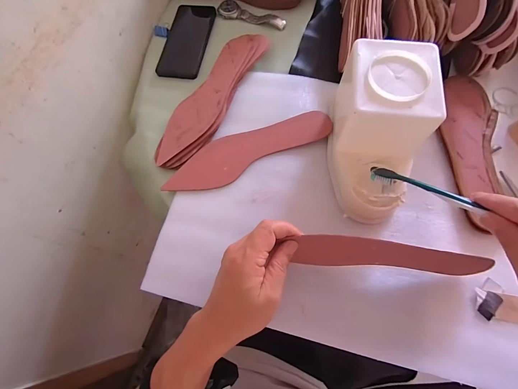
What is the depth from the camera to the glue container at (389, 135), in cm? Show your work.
Edge pixels: (396, 40), (373, 223)
Actual size across the line of sight ≈ 22.9 cm
Size in pixels = sqrt((396 - 373)^2 + (223 - 40)^2) = 184 px
Focal length ≈ 280 px
Depth = focal length * actual size / size in pixels = 280 * 22.9 / 184 = 34.8 cm
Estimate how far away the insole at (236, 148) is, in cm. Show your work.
Edge pixels: (162, 190), (323, 113)
Actual size across the line of sight ≈ 26.4 cm
Size in pixels = sqrt((323 - 162)^2 + (190 - 113)^2) = 178 px
Depth = focal length * actual size / size in pixels = 280 * 26.4 / 178 = 41.5 cm
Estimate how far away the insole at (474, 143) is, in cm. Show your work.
Edge pixels: (461, 76), (468, 197)
Actual size across the line of sight ≈ 17.2 cm
Size in pixels = sqrt((468 - 461)^2 + (197 - 76)^2) = 121 px
Depth = focal length * actual size / size in pixels = 280 * 17.2 / 121 = 39.8 cm
